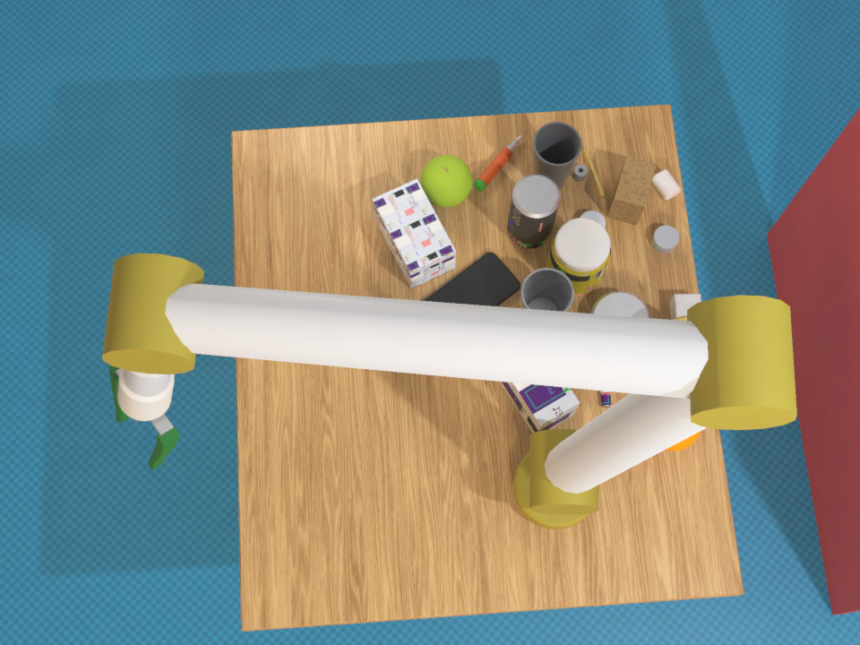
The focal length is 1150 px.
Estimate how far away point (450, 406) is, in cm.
161.5
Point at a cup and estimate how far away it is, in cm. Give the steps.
Position in the image: (555, 150)
Edges: (542, 174), (567, 124)
Apparent size = √((567 - 542)² + (174 - 124)²) = 56 px
Physical size ≈ 7.9 cm
Distance from the camera = focal length × physical size / apparent size = 1150 × 7.9 / 56 = 162.2 cm
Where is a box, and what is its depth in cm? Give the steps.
Position in the image: (414, 233)
Edges: (392, 190), (436, 276)
Apparent size = √((436 - 392)² + (276 - 190)²) = 97 px
Physical size ≈ 13.8 cm
Distance from the camera = focal length × physical size / apparent size = 1150 × 13.8 / 97 = 163.6 cm
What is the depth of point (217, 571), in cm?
213.9
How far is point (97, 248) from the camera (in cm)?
233.8
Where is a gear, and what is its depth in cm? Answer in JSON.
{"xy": [580, 173], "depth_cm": 170.7}
